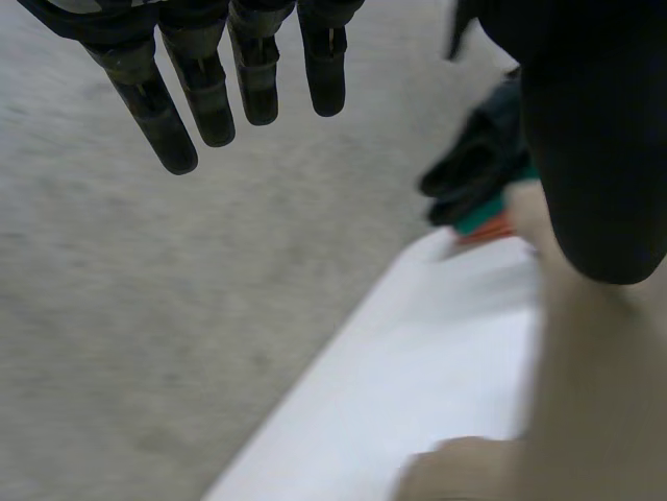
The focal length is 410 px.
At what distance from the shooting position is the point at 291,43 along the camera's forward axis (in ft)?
3.015

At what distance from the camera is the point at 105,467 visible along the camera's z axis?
1.651 feet

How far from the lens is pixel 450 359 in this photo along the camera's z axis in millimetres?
420

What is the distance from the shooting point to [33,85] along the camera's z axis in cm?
58.9

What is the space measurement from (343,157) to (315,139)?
0.247 ft

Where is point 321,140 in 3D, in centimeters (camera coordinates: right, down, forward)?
(-2.8, -24.5, 88.3)

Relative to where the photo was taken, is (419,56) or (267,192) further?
(419,56)

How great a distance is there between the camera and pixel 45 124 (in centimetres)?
58.2

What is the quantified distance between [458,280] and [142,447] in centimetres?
47.9

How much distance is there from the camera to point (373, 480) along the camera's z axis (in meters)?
0.343

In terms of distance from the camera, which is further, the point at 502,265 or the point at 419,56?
the point at 419,56

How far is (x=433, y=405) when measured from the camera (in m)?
0.375

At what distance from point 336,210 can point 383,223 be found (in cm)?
12.5

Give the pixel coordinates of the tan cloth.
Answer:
(593, 397)

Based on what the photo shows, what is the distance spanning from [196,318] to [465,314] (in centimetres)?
39.1

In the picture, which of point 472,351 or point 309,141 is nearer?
point 472,351

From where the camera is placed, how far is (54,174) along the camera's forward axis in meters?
0.570

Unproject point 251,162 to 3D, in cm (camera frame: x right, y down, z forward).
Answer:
(-15.5, -17.1, 76.4)
